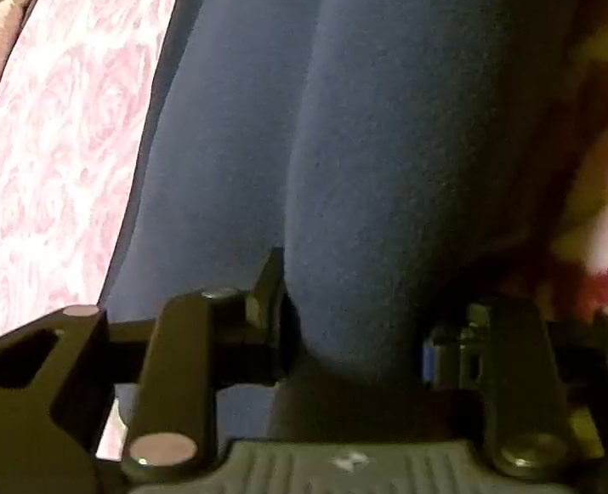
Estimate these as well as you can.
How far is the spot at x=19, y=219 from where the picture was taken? 47.5 cm
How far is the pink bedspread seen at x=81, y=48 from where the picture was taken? 46.4 cm
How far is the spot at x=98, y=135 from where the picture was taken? 38.4 cm
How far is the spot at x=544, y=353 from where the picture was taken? 8.1 cm
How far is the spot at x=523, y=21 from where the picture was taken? 10.8 cm
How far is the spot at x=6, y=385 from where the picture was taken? 7.9 cm
